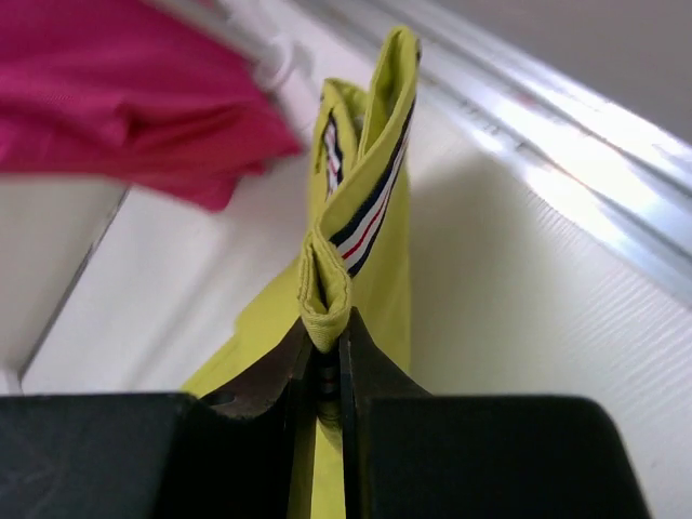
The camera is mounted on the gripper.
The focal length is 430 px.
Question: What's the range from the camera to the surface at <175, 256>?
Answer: 20.2 in

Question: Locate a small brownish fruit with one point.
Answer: Can't see any small brownish fruit

